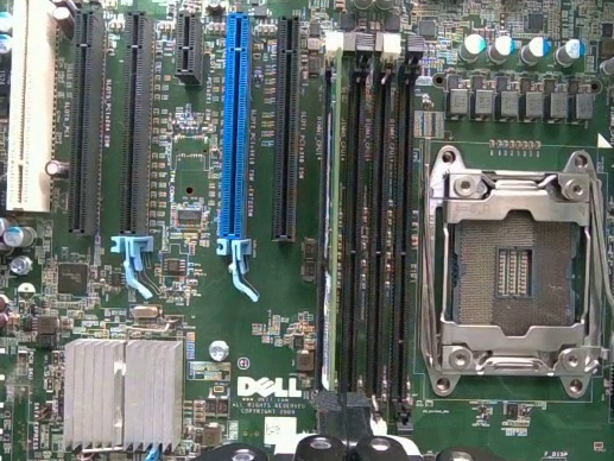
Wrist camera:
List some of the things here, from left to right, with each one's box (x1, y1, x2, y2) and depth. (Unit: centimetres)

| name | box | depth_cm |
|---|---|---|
| silver metal heatsink | [64, 339, 125, 448] | 18.2 |
| silver metal heatsink | [125, 340, 184, 450] | 18.2 |

